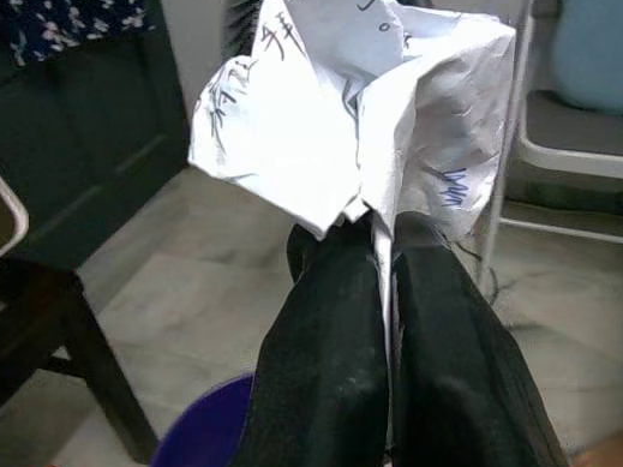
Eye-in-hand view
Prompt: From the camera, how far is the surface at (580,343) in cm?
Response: 96.8 centimetres

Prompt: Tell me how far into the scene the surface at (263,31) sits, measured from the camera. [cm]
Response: 9.7 centimetres

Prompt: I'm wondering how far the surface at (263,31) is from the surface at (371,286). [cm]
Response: 5.9 centimetres

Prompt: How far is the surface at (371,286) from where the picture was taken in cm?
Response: 6.7 centimetres

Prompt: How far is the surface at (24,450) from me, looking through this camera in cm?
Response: 93.5 centimetres

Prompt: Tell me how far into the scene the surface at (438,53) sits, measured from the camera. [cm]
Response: 9.4 centimetres

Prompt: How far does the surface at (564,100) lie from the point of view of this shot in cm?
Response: 100.2 centimetres

